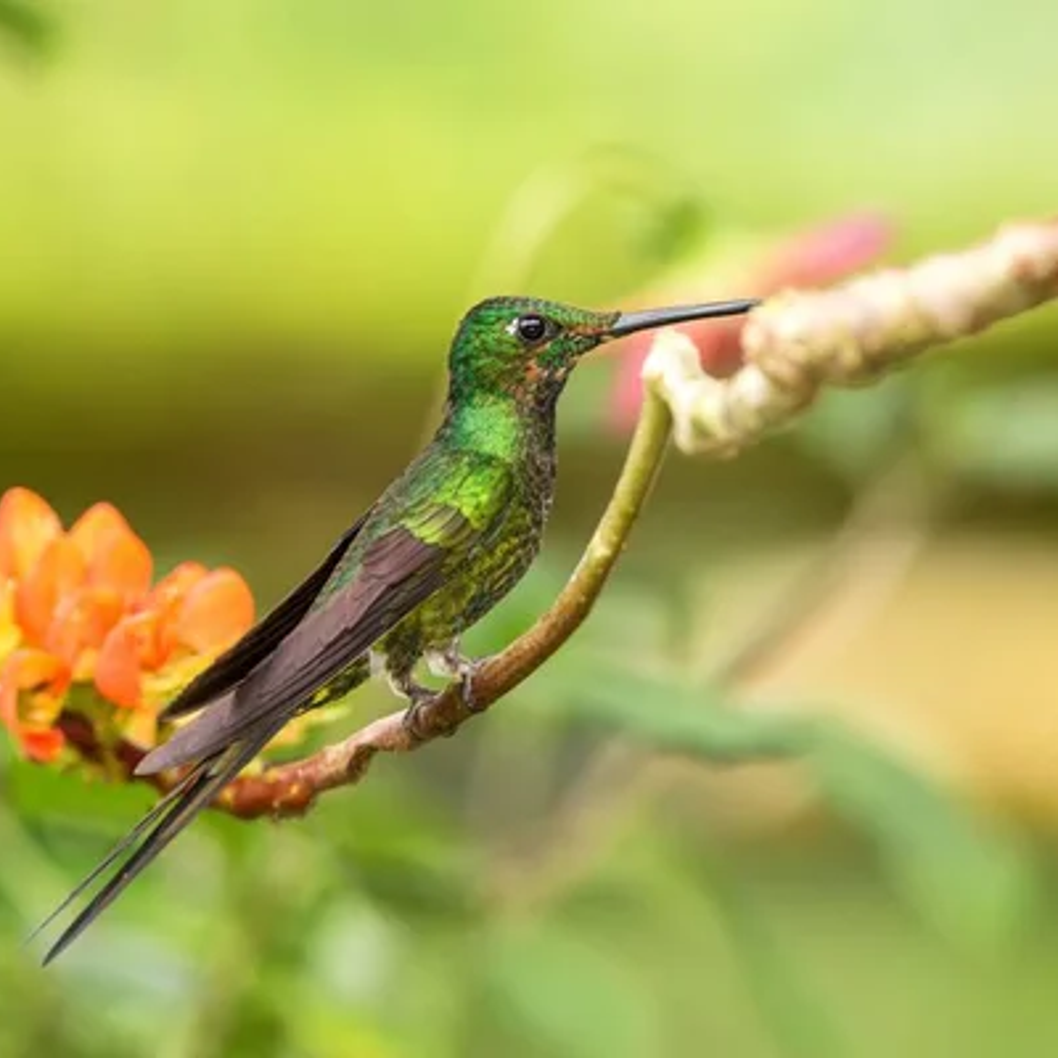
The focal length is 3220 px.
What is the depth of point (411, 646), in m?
0.45
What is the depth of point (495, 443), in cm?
45.9
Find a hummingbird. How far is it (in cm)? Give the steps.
Location: (392, 567)
Opposite edges: (43, 964), (710, 302)
Size in pixels = sqrt((710 - 43)^2 + (964 - 302)^2) = 940 px
Actual size: about 13.1 cm
Depth = focal length * actual size / size in pixels = 3220 * 13.1 / 940 = 44.9 cm
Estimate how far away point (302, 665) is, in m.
0.42
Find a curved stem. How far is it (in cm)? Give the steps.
Location: (488, 678)
Opposite edges: (228, 810), (667, 445)
Size in pixels = sqrt((667 - 228)^2 + (810 - 445)^2) = 571 px
Actual size: about 7.6 cm
Depth = focal length * actual size / size in pixels = 3220 * 7.6 / 571 = 42.9 cm
